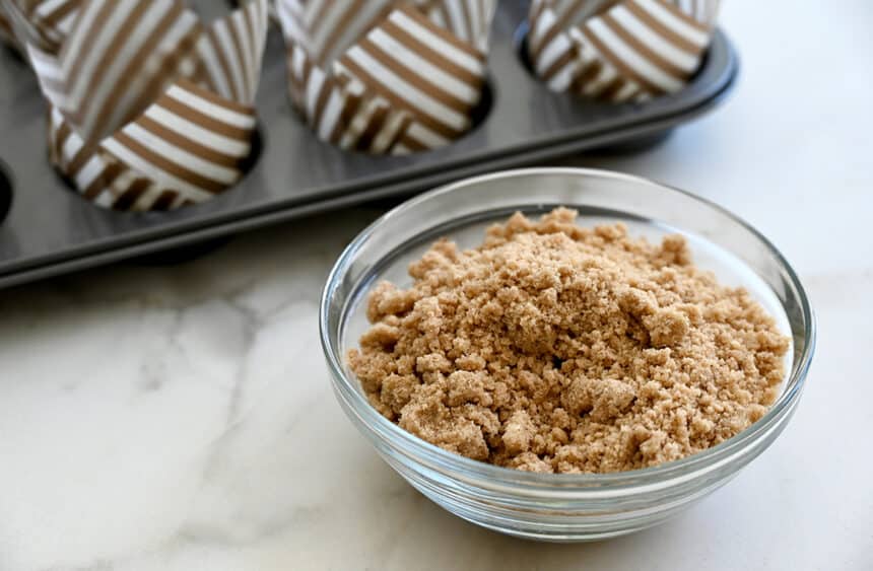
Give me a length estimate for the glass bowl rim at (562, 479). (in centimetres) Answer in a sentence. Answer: The true length of the glass bowl rim at (562, 479), not its pixel size, is 12.7cm.
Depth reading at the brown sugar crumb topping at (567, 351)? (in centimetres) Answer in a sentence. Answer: The range from the camera to the brown sugar crumb topping at (567, 351) is 41.0cm.
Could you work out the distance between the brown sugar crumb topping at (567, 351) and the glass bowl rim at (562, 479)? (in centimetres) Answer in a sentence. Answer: The segment joining the brown sugar crumb topping at (567, 351) and the glass bowl rim at (562, 479) has a length of 5.2cm.
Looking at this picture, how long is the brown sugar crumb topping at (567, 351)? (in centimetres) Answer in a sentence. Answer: The longest measurement of the brown sugar crumb topping at (567, 351) is around 12.1cm.
